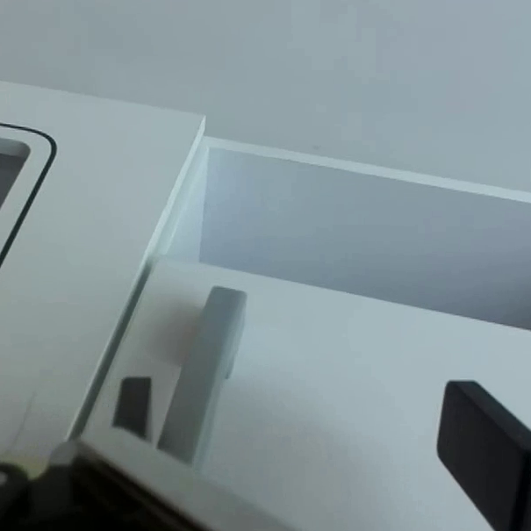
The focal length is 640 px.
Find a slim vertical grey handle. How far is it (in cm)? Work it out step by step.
Position in the image: (208, 365)
Edge pixels: (182, 368), (222, 381)
Apparent size = √((222 - 182)² + (381 - 368)²) = 42 px
Actual size ≈ 1.3 cm
Depth = focal length · actual size / apparent size = 640 · 1.3 / 42 = 19.8 cm
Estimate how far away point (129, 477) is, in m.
0.101
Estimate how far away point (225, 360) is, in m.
0.207
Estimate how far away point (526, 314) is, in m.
0.356
